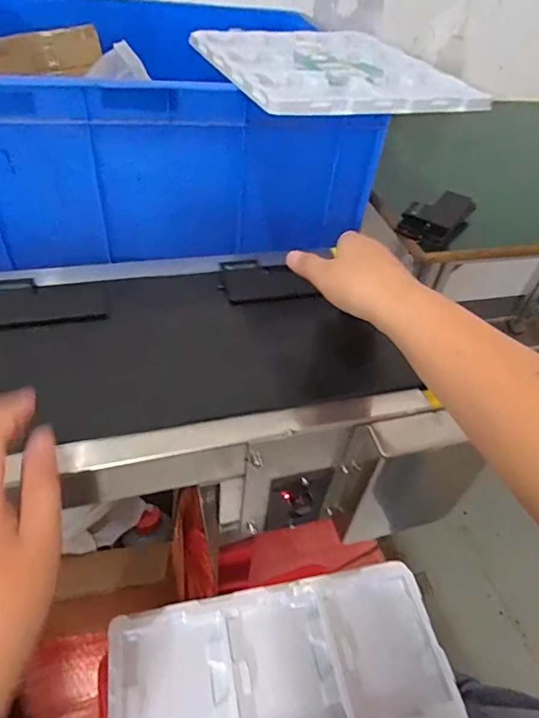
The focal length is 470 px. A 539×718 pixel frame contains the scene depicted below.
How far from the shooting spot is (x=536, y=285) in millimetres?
1629

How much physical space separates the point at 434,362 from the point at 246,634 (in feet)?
1.14

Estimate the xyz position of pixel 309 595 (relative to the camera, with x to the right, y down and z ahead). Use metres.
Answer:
(0.042, 0.249, 0.499)

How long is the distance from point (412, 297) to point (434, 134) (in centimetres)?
131.0

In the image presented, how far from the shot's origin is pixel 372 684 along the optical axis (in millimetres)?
456

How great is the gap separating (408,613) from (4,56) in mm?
926

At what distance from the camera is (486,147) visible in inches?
54.99

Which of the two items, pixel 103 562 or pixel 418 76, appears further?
pixel 103 562

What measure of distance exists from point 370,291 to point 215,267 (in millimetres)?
215

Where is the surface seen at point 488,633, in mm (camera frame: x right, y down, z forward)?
(463, 581, 1003)

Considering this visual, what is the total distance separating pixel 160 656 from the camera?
45.3cm

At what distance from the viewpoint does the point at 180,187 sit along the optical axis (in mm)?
611

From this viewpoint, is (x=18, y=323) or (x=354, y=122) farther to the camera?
(x=354, y=122)

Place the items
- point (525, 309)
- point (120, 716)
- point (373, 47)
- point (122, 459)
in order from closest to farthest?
point (122, 459) → point (120, 716) → point (373, 47) → point (525, 309)

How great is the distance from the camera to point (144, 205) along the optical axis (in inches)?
24.12

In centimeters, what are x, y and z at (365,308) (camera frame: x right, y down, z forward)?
(7.0, -3.7, 34.7)

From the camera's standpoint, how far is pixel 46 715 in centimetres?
82.1

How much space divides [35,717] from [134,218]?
852 mm

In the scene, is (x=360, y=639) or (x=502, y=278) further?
(x=502, y=278)

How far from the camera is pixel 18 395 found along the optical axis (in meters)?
0.28

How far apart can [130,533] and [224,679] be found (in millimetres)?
408

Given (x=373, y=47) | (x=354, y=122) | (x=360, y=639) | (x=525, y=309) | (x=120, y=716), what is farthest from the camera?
(x=525, y=309)

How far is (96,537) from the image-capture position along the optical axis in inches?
29.91
